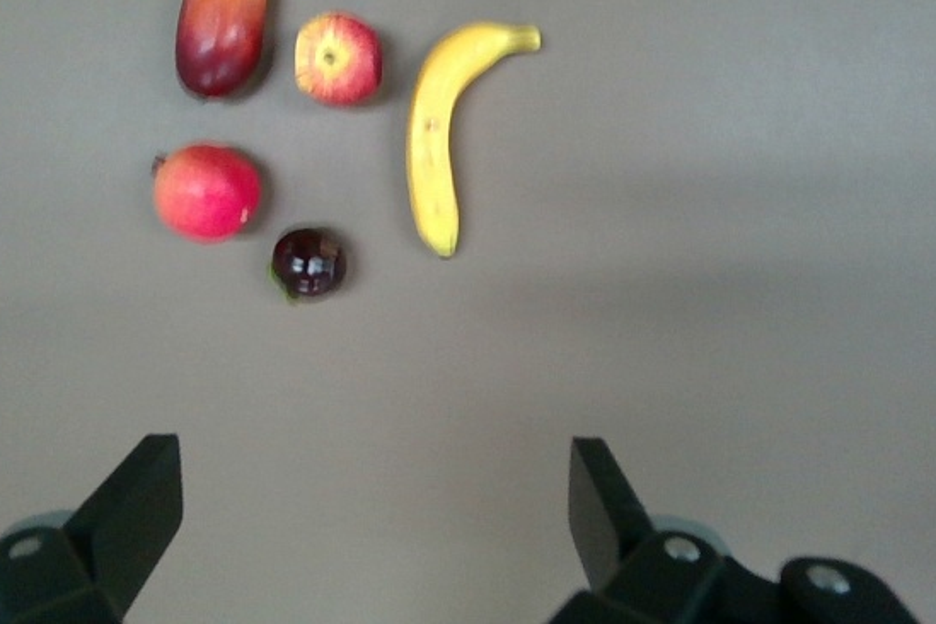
In the camera view, is neither 'the gripper is right of the banana' nor 'the banana is left of the gripper' false? Return JSON. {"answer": "no"}
After a vertical cut through the gripper's center, which piece, right or left, should I keep to get rid of the apple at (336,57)? Return JSON. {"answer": "right"}
